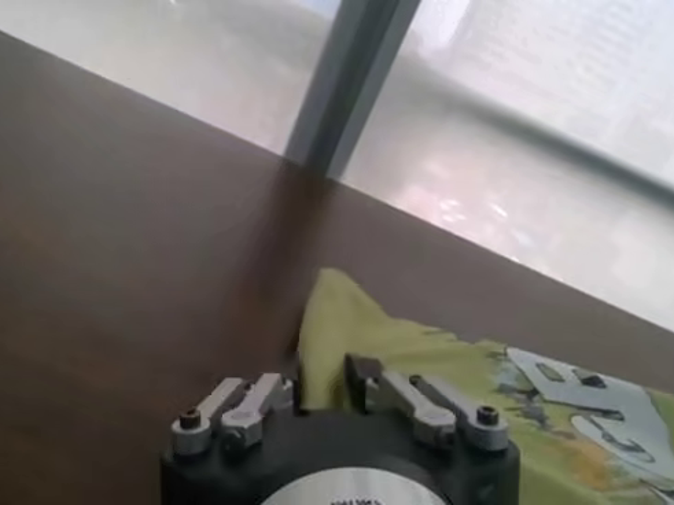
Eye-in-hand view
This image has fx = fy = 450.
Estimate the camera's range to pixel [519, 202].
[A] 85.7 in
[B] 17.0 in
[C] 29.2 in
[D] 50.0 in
[C] 29.2 in
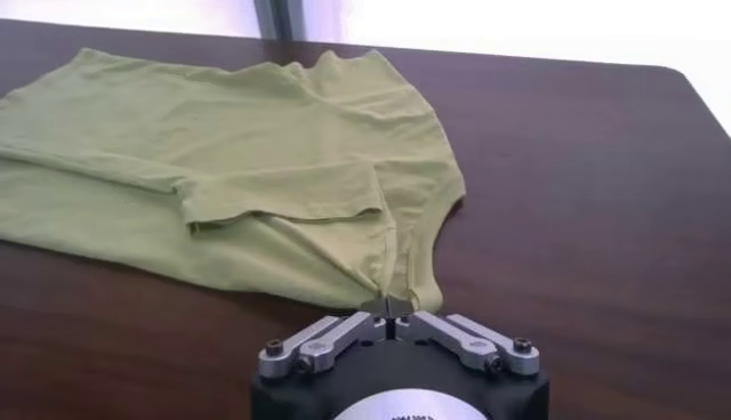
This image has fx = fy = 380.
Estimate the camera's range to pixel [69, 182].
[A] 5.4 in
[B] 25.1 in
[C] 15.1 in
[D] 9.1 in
[C] 15.1 in
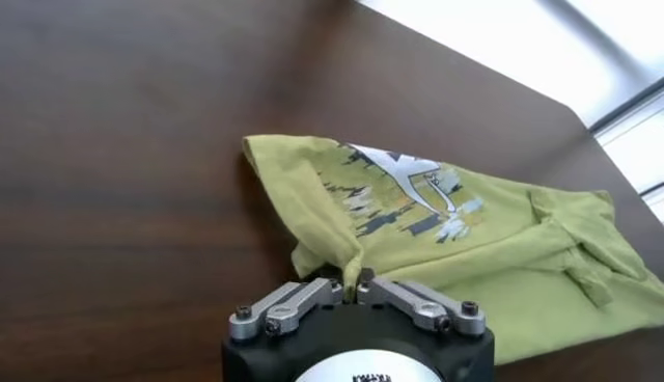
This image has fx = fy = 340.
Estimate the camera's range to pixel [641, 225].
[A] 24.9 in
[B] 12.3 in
[A] 24.9 in
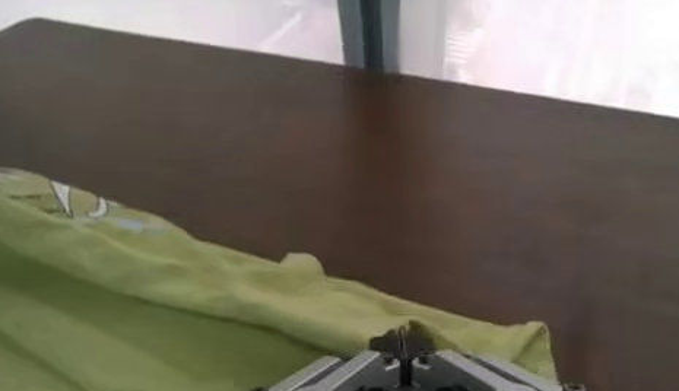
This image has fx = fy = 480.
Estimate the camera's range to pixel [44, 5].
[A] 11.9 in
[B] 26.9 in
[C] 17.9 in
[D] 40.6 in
[D] 40.6 in
